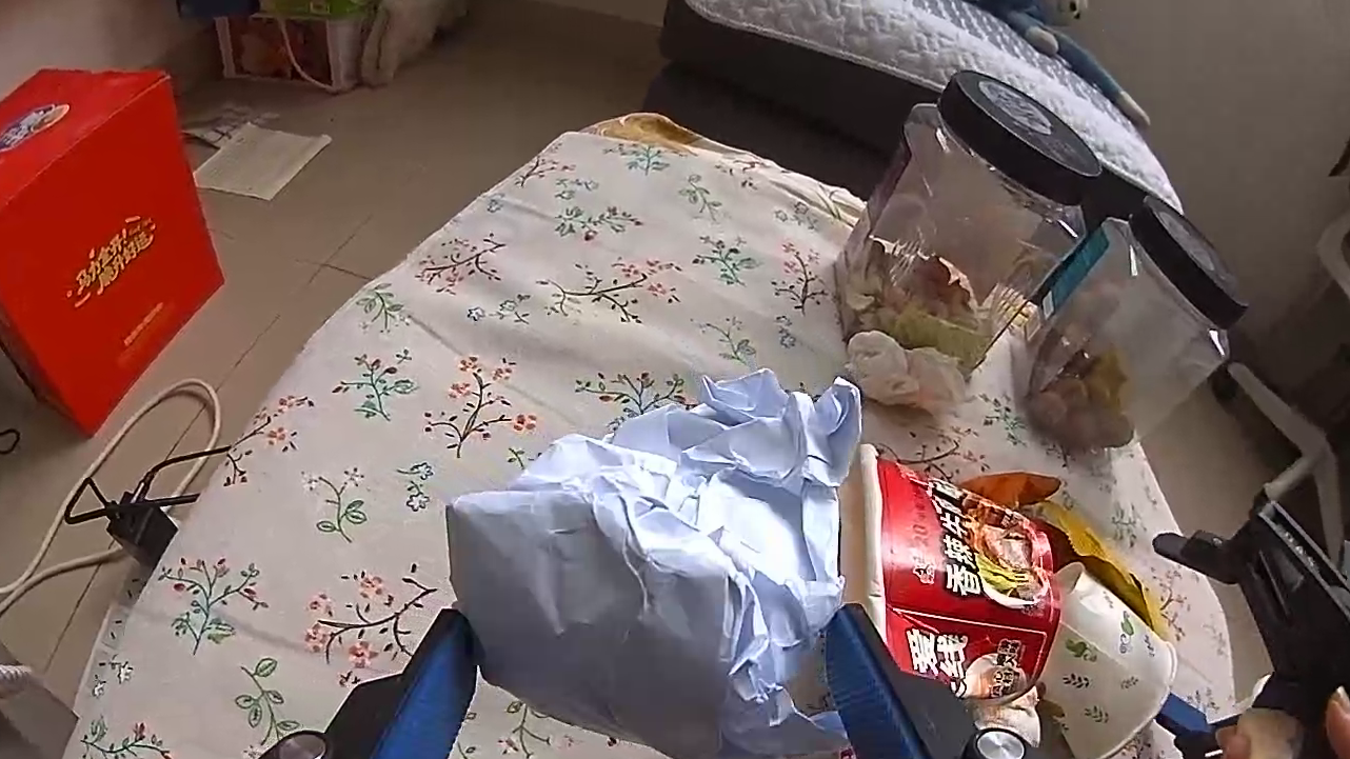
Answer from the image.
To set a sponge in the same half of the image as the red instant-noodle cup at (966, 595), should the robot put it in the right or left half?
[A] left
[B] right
B
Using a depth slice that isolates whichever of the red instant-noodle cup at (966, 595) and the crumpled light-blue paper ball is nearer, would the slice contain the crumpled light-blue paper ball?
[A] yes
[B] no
A
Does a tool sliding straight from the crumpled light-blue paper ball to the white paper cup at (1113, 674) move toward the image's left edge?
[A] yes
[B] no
B
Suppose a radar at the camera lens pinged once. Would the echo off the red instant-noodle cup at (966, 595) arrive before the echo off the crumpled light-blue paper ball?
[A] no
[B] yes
A
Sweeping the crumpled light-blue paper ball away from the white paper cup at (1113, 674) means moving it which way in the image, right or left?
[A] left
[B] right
A
